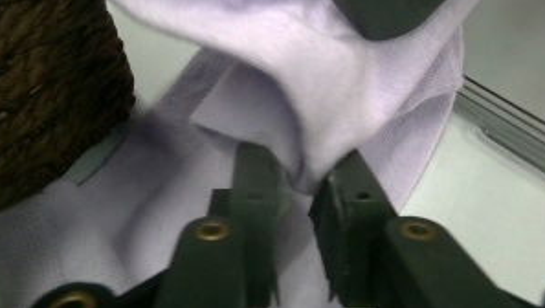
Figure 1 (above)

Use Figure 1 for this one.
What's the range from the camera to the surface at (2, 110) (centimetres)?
About 8.4 cm.
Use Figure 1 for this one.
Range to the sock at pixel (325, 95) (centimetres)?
The sock at pixel (325, 95) sits about 8.4 cm away.
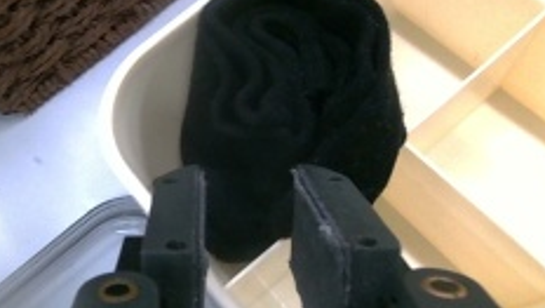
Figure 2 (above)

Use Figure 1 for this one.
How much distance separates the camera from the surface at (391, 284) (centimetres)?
It's about 6.9 cm away.
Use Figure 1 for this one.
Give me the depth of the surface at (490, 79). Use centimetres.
14.7 cm, roughly.
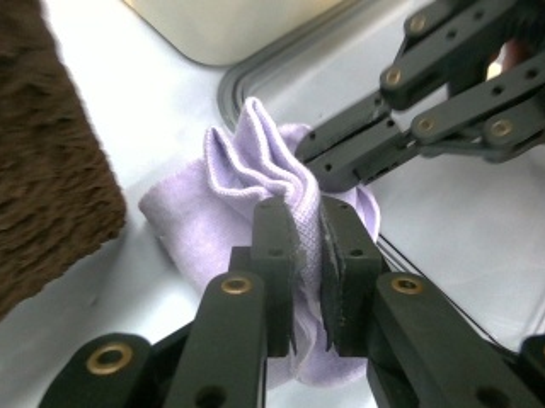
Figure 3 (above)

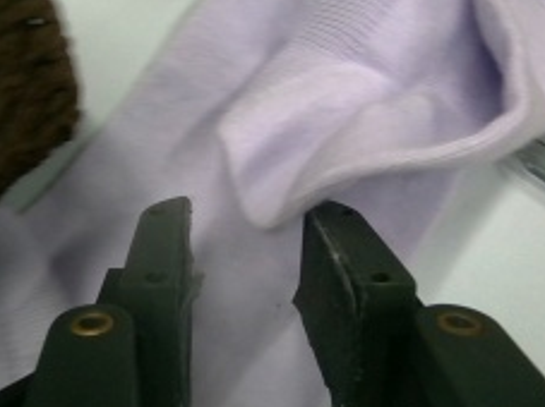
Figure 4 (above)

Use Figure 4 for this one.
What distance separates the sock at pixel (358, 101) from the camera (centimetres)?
It's roughly 10.7 cm from the lens.
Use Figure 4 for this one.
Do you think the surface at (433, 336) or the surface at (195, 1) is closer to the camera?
It's the surface at (433, 336).
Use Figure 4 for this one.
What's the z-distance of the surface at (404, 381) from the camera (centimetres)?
About 7.6 cm.
